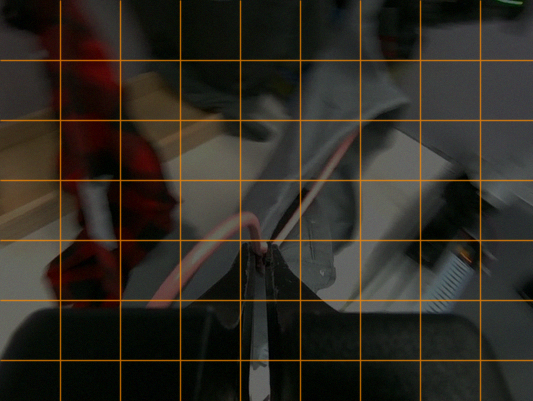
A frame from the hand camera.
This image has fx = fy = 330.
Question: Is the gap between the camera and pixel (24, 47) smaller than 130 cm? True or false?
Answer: true

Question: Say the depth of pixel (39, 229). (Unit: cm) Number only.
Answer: 55.9

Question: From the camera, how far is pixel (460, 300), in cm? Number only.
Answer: 58.3

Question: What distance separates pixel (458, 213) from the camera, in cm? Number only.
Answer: 56.7

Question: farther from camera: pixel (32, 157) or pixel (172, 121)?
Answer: pixel (172, 121)

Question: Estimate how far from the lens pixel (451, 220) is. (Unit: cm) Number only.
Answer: 58.9

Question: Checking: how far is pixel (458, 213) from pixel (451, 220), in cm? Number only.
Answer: 2.6

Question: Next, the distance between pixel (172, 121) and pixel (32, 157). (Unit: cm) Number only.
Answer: 29.3

